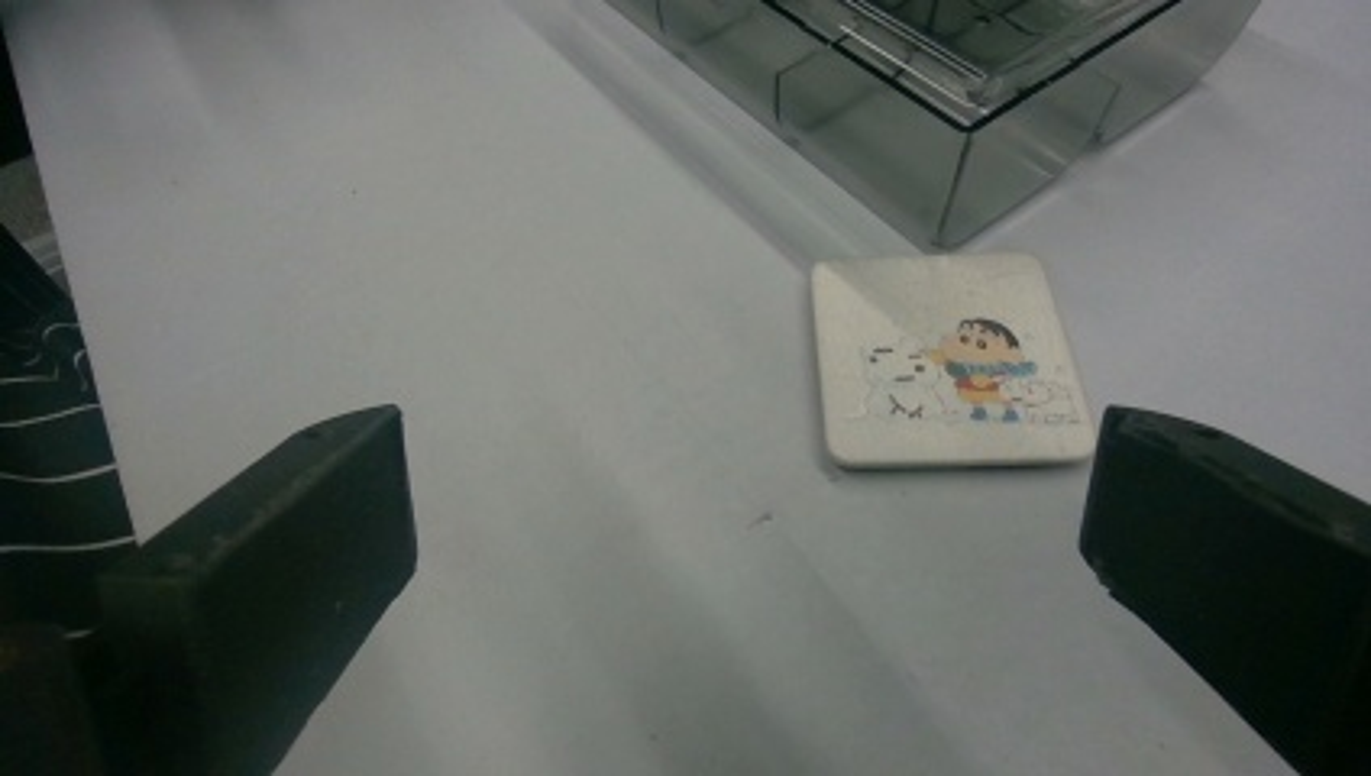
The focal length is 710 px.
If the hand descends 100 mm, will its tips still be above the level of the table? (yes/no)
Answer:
no
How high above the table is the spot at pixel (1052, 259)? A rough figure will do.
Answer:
0 mm
